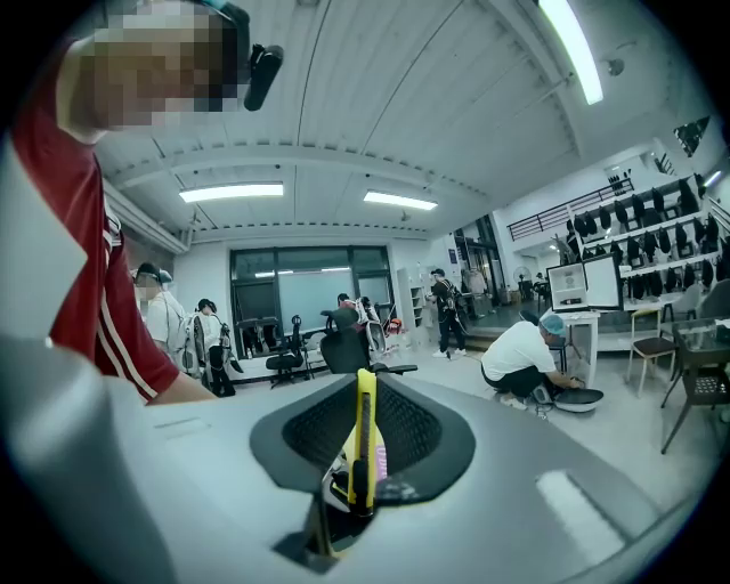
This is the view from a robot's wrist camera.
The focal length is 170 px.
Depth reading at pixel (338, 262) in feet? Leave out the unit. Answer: 12.4
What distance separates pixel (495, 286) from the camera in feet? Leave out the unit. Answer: 16.2
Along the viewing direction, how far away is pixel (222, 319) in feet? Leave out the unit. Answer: 8.2
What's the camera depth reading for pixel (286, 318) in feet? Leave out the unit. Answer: 10.5
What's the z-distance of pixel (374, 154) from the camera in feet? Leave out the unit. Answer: 5.6
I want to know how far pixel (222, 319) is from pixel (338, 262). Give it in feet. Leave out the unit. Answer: 8.4
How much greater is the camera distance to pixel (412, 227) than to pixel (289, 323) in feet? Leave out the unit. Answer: 2.6
